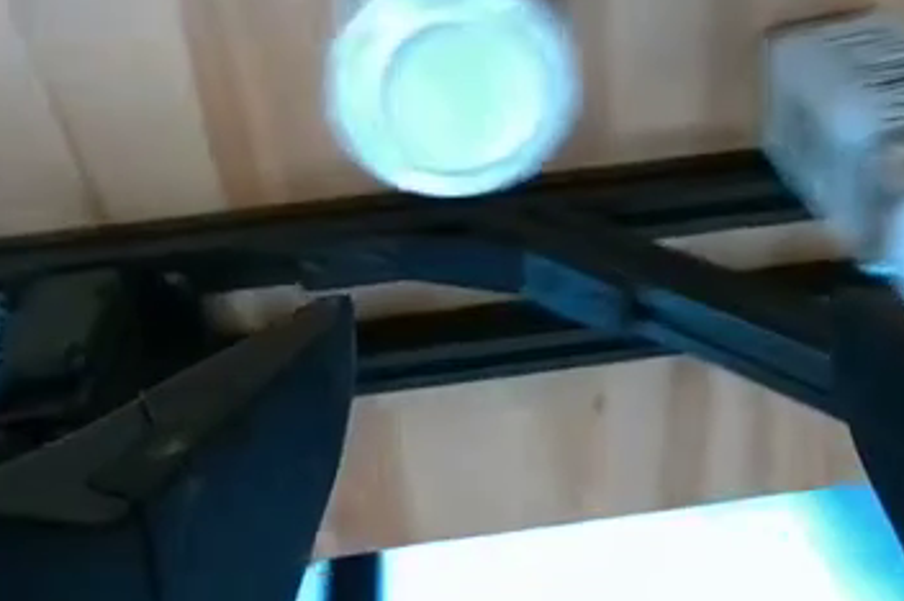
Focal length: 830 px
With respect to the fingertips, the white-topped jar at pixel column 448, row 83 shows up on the left side of the frame.
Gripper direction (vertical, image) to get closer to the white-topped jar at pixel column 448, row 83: up.
